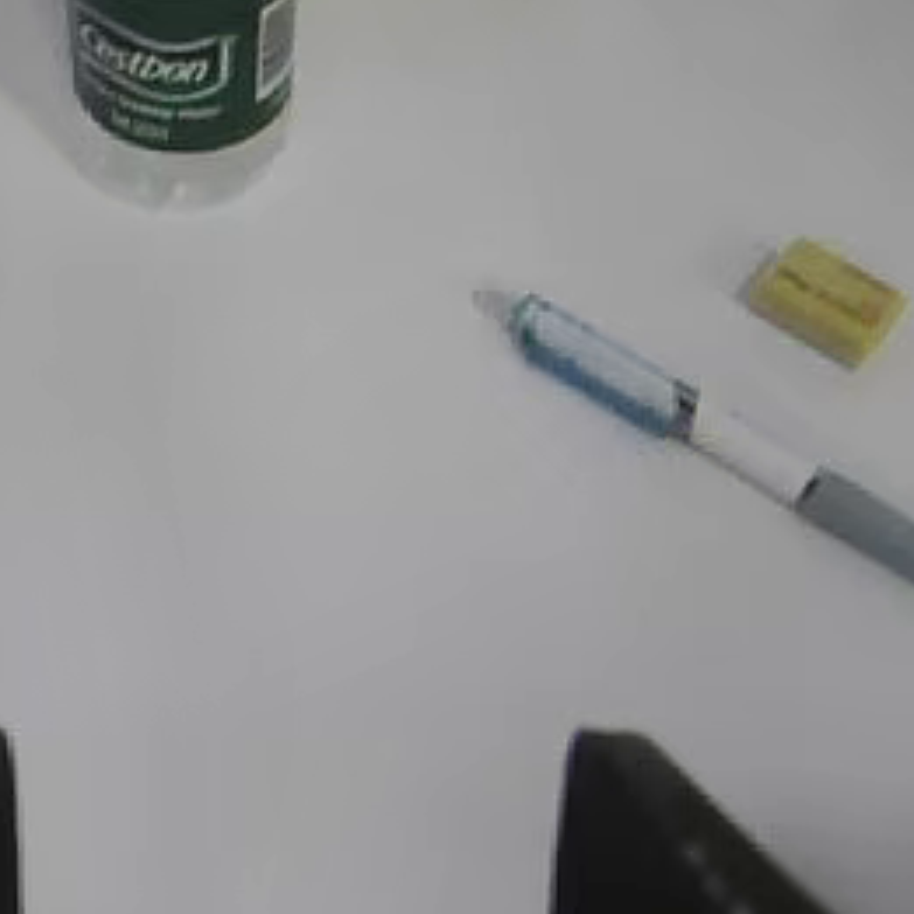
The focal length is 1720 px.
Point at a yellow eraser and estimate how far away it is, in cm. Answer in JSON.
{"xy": [842, 309], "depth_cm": 43.9}
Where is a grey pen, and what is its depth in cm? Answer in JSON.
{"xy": [551, 337], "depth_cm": 43.8}
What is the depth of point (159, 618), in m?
0.394
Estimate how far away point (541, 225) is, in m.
0.467
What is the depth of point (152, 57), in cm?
42.0
